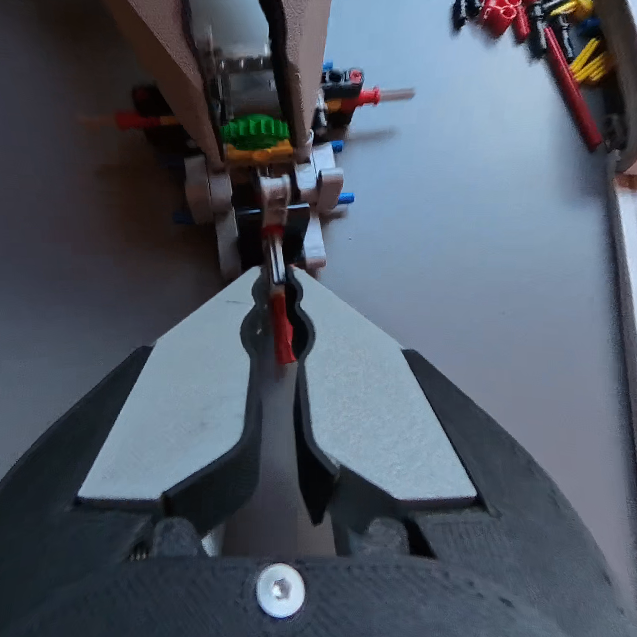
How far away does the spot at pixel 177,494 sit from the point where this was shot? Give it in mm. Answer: I'd estimate 63 mm.
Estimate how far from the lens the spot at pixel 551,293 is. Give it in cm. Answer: About 17.4 cm from the camera.
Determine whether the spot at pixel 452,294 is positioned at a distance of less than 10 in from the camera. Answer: Yes
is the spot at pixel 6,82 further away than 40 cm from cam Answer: No
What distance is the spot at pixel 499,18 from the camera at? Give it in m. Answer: 0.196 m, roughly.
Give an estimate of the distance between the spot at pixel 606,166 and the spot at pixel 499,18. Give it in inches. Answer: Close to 3.3 in.
